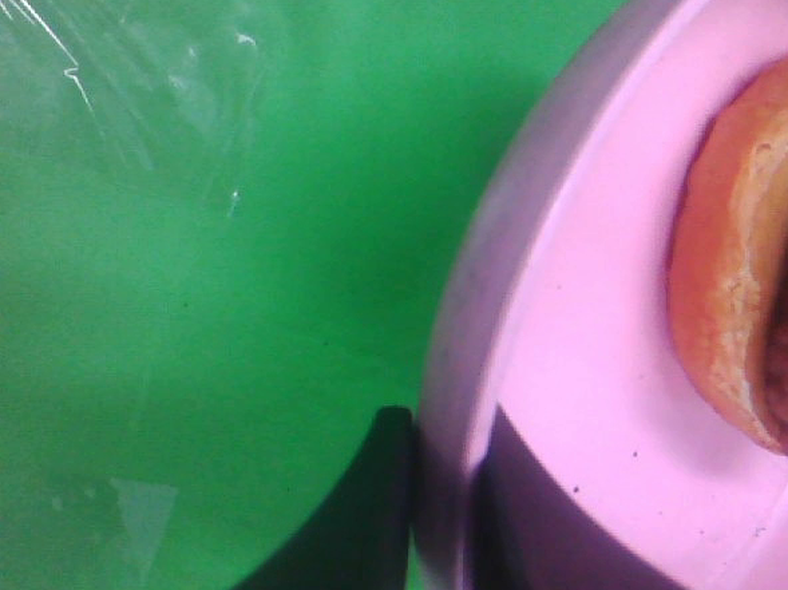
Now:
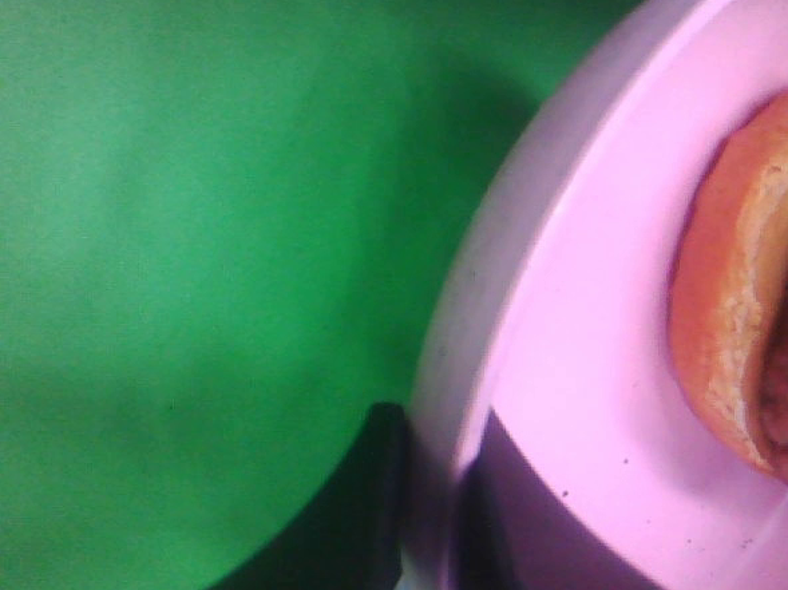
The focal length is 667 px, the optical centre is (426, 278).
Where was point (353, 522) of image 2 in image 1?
on the gripper
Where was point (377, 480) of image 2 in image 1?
on the gripper
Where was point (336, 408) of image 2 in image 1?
hidden
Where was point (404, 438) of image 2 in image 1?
on the gripper
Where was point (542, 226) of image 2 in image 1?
moved
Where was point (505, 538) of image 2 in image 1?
on the gripper
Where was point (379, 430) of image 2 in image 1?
on the gripper
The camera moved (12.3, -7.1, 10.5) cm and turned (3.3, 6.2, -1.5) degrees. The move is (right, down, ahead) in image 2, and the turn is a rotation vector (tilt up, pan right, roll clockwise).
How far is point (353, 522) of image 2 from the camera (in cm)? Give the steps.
Same point in image 1: it moves with the camera, so can't triangulate
Estimated depth ≈ 7.8 cm
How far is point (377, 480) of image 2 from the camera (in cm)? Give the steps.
Same point in image 1: it moves with the camera, so can't triangulate
Estimated depth ≈ 8.8 cm
